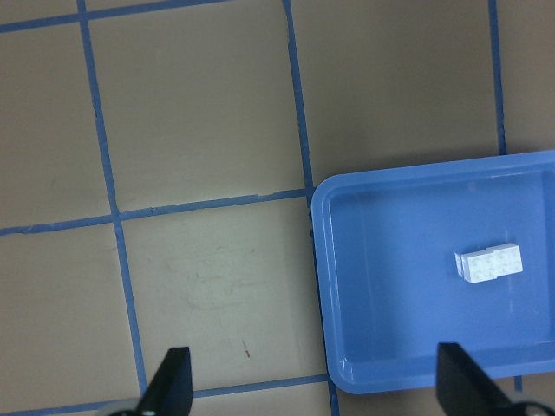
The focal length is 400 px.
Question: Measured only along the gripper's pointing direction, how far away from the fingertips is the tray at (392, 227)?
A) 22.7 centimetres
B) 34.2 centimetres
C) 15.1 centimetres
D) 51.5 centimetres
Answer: B

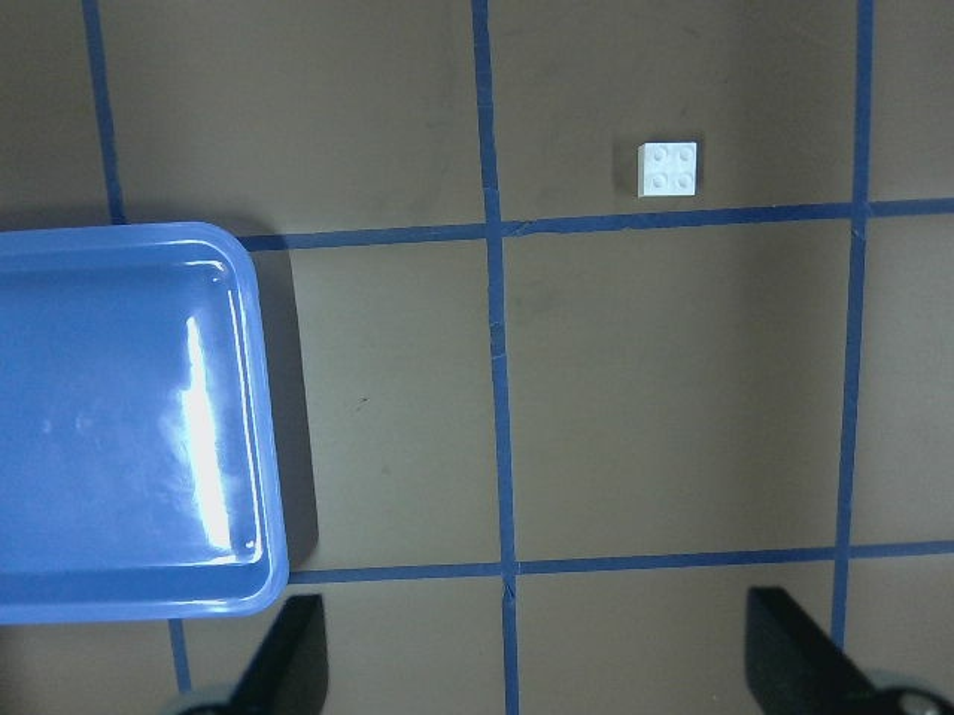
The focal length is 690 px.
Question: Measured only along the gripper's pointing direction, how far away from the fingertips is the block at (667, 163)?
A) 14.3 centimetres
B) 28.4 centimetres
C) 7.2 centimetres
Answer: B

